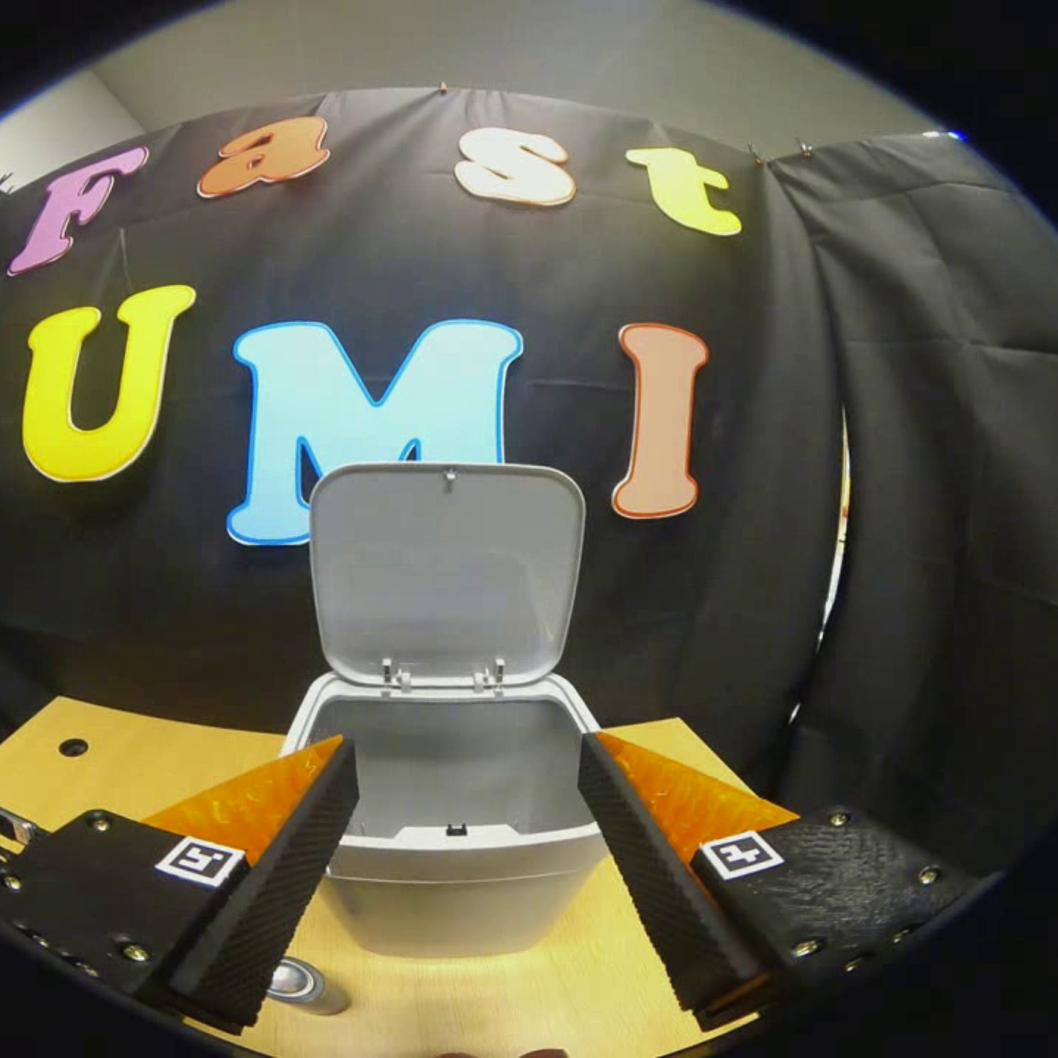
- Find the depth of the lid at (443, 538). Round it. Spell it out.
- Thirty-one centimetres
- Width of the lid at (443, 538) please. Round it. Spell it out.
- Eighteen centimetres
